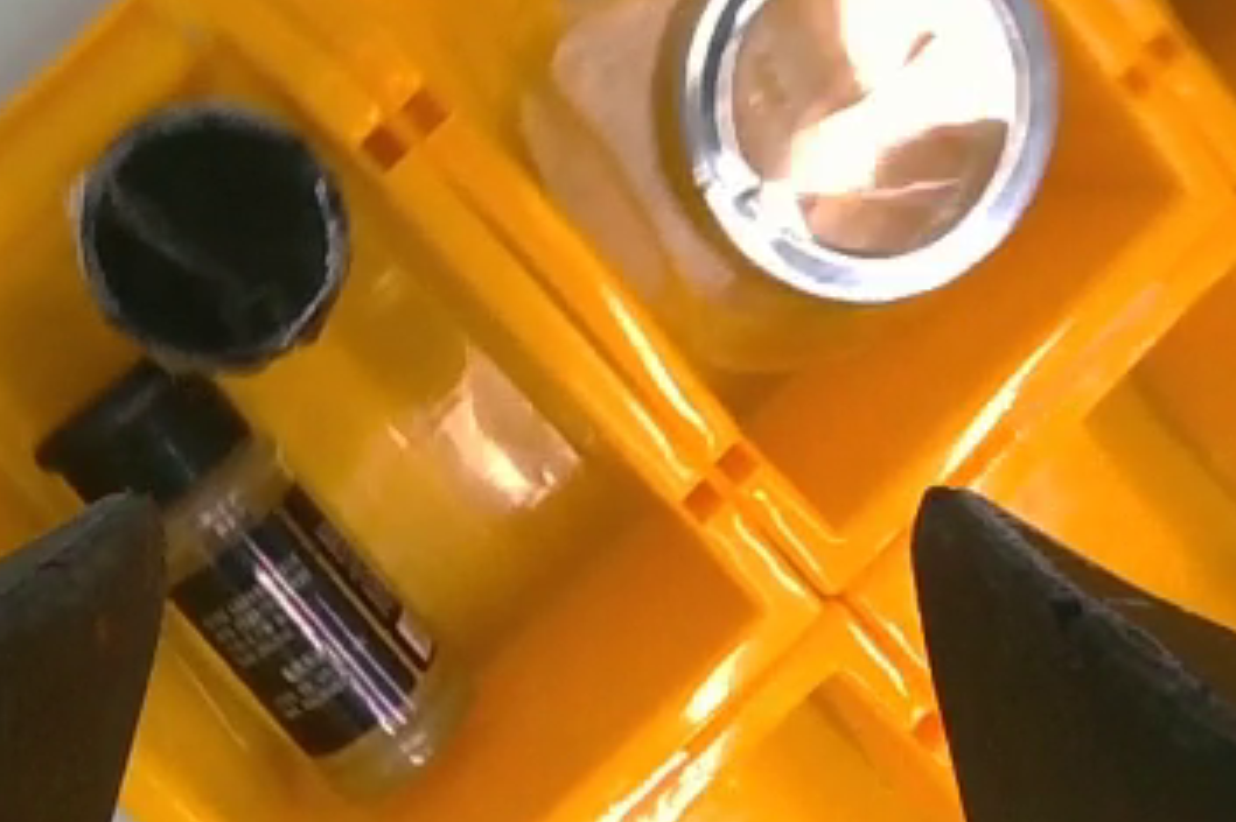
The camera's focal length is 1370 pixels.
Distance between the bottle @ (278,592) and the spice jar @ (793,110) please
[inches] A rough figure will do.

6 in

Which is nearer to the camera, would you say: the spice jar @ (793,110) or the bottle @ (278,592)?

That would be the spice jar.

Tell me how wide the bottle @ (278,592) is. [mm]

Something like 35 mm.

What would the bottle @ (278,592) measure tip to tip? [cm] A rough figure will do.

around 11 cm

